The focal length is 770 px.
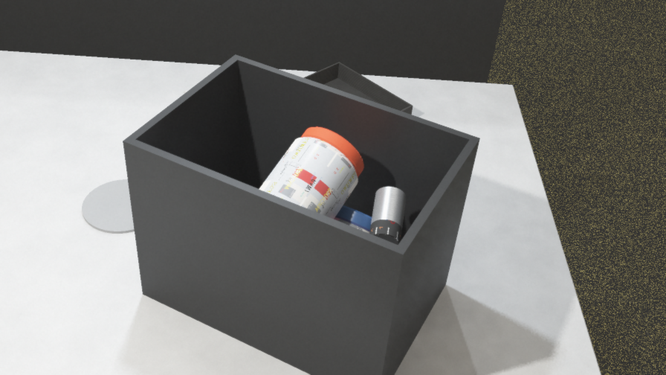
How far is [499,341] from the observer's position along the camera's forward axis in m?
0.88

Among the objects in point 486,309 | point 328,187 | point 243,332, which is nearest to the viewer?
point 328,187

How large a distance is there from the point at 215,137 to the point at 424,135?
249mm

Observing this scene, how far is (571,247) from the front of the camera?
217.5cm

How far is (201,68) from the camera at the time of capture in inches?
50.54

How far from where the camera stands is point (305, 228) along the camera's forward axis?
701 mm

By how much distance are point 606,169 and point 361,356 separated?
6.274 ft

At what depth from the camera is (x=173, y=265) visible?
2.735 ft

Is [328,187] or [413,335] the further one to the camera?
[413,335]

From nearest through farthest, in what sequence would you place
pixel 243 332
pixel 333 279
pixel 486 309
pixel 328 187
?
1. pixel 333 279
2. pixel 328 187
3. pixel 243 332
4. pixel 486 309

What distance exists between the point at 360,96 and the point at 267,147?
34.0 cm

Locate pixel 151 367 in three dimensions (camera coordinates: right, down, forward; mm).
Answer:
(-192, 191, 819)

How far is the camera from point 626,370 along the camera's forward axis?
185.4 centimetres

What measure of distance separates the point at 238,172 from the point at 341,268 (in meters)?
0.33

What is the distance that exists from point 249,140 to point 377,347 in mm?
328

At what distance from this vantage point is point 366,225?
0.82m

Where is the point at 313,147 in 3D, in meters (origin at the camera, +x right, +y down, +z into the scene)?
(-0.020, -0.041, 0.796)

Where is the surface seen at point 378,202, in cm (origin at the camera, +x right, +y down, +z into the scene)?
(4.8, 1.5, 81.5)

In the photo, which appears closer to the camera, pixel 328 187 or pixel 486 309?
pixel 328 187

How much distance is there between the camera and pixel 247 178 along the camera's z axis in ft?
3.25

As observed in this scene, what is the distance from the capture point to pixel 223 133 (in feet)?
3.02

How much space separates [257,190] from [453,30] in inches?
34.63
